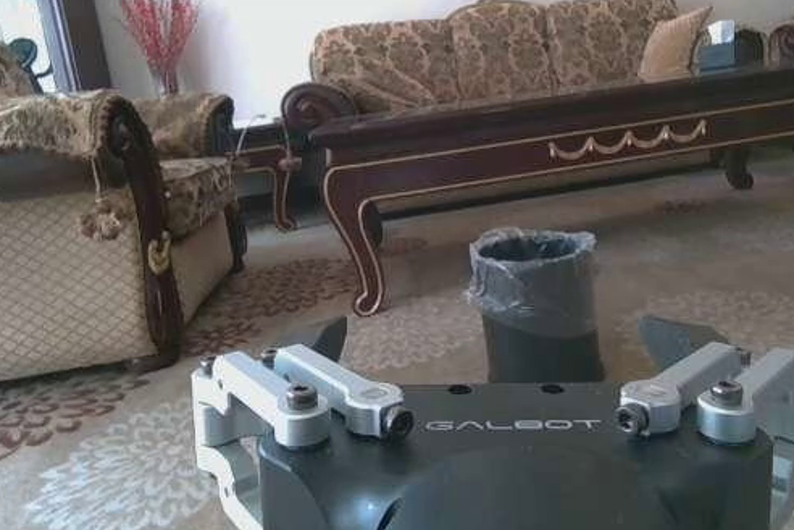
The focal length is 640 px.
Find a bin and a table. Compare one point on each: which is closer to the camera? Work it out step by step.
Bin: at (536, 304), depth ≈ 110.0 cm
Table: at (618, 118), depth ≈ 172.3 cm
Comparison: 110.0 < 172.3
Closer to the camera: bin
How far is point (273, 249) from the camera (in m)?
2.633
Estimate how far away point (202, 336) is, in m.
1.711
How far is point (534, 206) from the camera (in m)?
2.806
